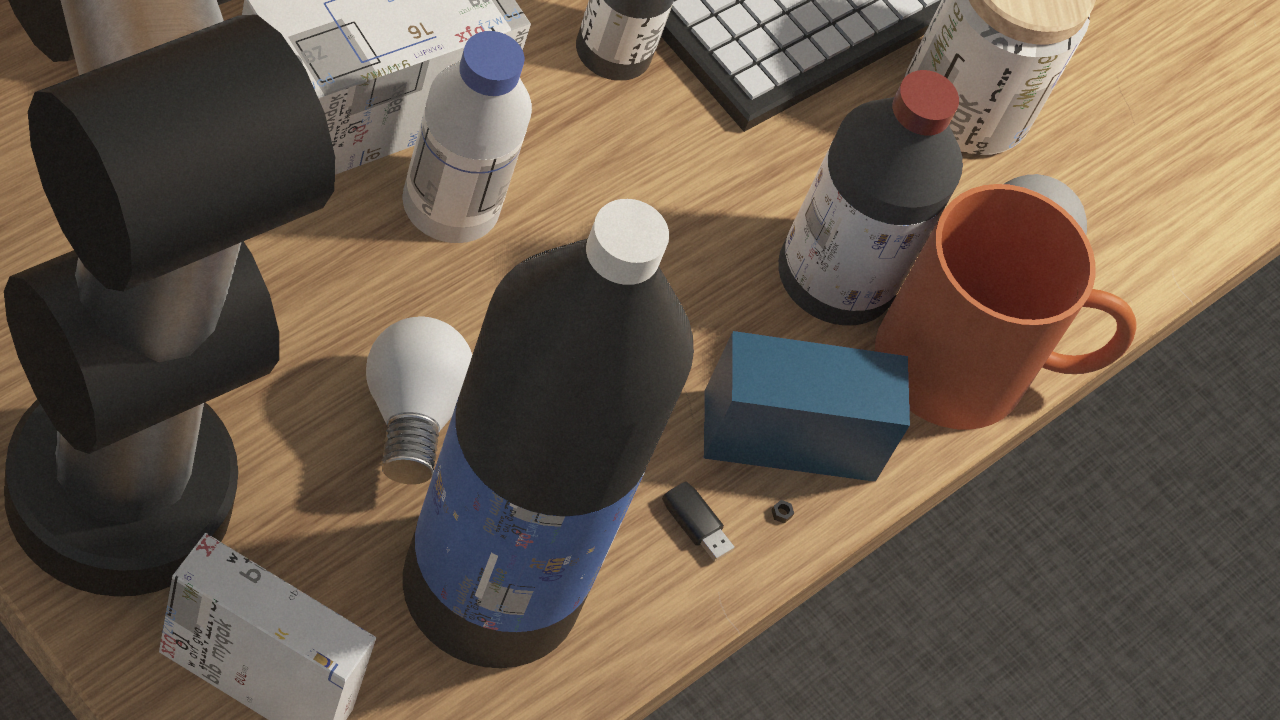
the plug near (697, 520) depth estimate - 1.37 m.
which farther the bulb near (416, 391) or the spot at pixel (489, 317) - The bulb near (416, 391).
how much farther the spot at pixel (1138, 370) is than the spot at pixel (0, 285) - 1.31 m.
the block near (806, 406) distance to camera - 1.37 m.
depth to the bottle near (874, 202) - 1.38 m.
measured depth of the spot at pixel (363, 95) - 1.39 m.
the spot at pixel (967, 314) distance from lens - 1.37 m.
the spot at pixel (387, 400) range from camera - 1.34 m.
